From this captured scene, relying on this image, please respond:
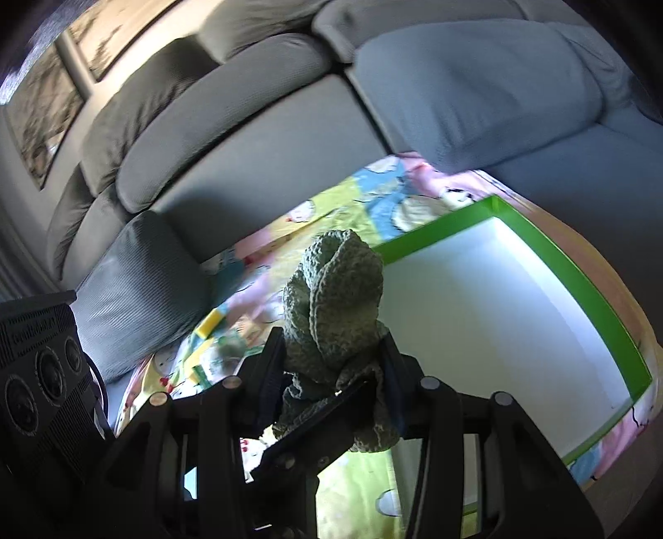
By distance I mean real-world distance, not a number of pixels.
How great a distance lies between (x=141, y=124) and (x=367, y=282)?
2.576 feet

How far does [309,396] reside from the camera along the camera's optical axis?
10.0 centimetres

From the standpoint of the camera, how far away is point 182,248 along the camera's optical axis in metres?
0.589

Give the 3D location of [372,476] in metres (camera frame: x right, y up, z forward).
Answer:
(0.035, -0.181, 0.168)

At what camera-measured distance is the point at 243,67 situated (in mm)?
430

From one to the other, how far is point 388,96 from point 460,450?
0.523 meters

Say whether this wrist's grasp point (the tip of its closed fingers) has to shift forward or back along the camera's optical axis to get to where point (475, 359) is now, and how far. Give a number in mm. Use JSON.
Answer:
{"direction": "forward", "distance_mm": 69}

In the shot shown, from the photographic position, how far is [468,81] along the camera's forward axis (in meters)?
0.316

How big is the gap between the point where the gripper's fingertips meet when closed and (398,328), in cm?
15.2

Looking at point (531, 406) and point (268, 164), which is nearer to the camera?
point (531, 406)

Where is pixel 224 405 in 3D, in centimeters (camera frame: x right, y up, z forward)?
(-3.4, -4.3, 6.7)

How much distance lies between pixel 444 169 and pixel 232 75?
524 mm

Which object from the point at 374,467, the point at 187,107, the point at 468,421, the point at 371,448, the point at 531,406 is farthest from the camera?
the point at 187,107

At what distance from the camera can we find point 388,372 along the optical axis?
9.1cm

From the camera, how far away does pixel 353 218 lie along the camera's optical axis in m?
0.499

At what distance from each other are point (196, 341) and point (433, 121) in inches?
25.65

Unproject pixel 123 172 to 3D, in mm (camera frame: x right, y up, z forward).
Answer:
(-601, 282, 504)

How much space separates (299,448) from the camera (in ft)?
0.232

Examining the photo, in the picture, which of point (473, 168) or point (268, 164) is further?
point (268, 164)

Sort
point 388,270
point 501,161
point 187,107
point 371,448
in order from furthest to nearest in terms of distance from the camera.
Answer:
point 187,107
point 501,161
point 388,270
point 371,448

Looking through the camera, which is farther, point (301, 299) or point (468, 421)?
point (301, 299)

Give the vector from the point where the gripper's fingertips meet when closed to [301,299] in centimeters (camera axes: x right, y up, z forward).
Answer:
(-1.4, 2.4, -1.8)

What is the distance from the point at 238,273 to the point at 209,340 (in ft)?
0.869

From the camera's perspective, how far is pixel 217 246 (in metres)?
0.657

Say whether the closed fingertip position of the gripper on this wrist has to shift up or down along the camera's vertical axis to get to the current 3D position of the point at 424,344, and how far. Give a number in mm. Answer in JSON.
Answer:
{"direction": "down", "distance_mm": 37}

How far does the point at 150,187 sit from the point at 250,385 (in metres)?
0.712

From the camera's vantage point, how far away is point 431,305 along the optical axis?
262 mm
